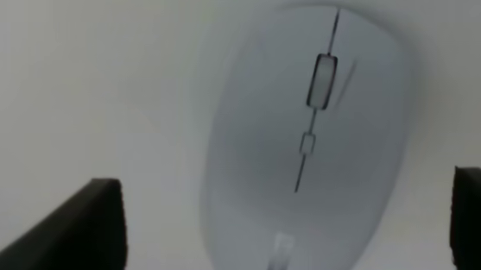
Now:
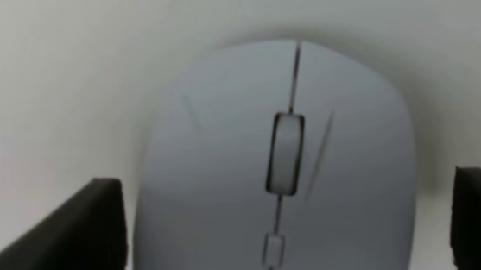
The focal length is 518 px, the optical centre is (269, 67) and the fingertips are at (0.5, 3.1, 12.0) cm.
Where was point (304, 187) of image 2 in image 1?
[332, 105]
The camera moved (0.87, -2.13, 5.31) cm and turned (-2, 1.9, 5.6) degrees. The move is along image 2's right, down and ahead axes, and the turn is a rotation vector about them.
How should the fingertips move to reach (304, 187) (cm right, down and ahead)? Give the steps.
In image 1: (332, 105)
Lens distortion: small
With the camera's turn undone = (332, 105) rotated by (2, -1.9, -5.6) degrees = (317, 81)
Parallax in y = 81 - 187 = -106 px
Pixels from centre = 81 - 67 = 14 px
Depth = (focal length · move down - pixels from centre · move ahead) / parallax = (518 · (-2.13) - 14 · 5.31) / (-106) = (-1103.34 - 74.34) / (-106) = -1177.68 / (-106) = 11.1 cm
Right of the camera = (x - centre x) · depth / focal length = (304 - 269) · 11.1 / 518 = 0.8 cm
Down from the camera = (y - centre y) · depth / focal length = (187 - 67) · 11.1 / 518 = 2.6 cm
Offset = (right, down, depth) - fingertips = (0.8, 2.6, 11.1) - (0.5, 3.1, 12.0) = (0.3, -0.5, -0.9) cm
Between the fingers? yes
